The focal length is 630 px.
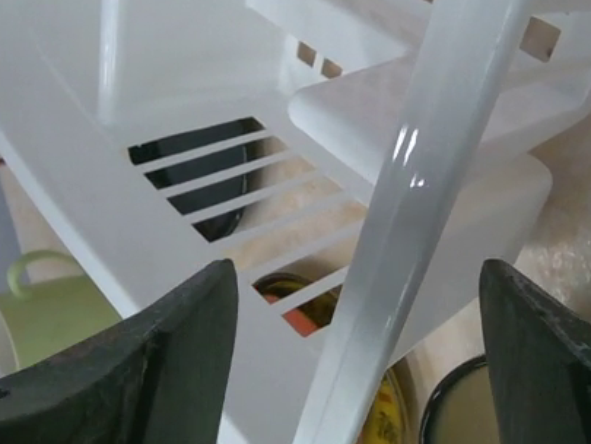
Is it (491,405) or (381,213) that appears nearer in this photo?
(381,213)

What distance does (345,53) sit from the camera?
10.72 inches

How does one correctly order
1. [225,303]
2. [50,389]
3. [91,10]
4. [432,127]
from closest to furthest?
[50,389] < [432,127] < [225,303] < [91,10]

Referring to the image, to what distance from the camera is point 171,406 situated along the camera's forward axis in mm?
100

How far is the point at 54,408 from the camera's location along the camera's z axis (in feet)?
0.233

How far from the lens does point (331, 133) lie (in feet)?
0.643

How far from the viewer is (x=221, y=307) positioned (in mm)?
130

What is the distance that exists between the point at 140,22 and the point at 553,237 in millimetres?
207

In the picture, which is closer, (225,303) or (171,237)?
(225,303)

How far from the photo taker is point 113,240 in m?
0.254

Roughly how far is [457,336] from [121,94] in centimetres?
20.2

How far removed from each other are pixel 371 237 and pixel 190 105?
0.741ft

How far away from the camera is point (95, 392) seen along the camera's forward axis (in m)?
0.078

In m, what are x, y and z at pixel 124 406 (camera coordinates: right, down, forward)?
(-0.021, 0.023, 0.082)

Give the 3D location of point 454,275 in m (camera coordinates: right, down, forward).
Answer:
(0.051, 0.017, 0.199)

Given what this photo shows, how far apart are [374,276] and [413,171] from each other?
26mm

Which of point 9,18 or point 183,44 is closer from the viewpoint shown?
point 183,44

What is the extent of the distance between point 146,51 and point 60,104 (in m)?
0.049

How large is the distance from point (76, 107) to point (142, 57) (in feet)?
0.133

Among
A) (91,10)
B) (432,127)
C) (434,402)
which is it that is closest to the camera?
(432,127)

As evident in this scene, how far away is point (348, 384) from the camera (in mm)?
149

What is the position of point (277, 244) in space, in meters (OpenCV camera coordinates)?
(-0.010, 0.014, 0.407)

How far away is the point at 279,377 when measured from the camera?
210mm
